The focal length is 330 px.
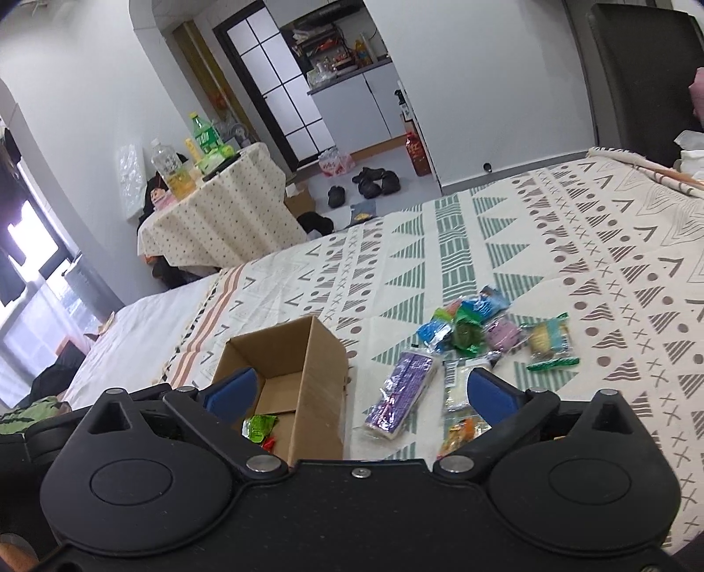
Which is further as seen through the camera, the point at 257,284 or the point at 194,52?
the point at 194,52

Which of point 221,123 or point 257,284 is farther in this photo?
point 221,123

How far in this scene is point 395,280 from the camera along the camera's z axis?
55.3 centimetres

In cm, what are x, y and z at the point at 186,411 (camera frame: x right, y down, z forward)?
(-4.5, 3.2, 7.2)

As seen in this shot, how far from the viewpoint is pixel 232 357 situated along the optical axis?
431 mm

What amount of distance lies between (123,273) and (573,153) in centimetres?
249.0

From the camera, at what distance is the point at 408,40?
1.18 metres

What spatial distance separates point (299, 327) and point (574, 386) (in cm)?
32.5

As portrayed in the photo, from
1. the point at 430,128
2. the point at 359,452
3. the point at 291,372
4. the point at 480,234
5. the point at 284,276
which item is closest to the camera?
the point at 359,452

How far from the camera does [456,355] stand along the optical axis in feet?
1.24

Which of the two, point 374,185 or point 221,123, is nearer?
point 374,185

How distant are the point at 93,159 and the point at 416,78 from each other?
5.827 feet

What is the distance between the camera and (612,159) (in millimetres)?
508

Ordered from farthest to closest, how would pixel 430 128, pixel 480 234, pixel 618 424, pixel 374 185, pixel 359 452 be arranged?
pixel 374 185, pixel 430 128, pixel 480 234, pixel 359 452, pixel 618 424

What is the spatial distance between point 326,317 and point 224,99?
3.27 meters

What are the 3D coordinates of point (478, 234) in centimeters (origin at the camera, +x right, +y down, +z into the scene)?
(20.6, -9.5, 54.3)

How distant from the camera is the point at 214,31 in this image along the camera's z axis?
7.577 feet

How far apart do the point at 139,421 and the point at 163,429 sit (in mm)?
11

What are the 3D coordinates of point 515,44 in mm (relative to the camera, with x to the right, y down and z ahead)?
(708, -1115, 1061)

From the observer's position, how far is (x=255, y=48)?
249.2cm

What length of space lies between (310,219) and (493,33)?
1387mm

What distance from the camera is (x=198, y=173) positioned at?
1.00 meters

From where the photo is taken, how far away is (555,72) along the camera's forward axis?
1092 mm
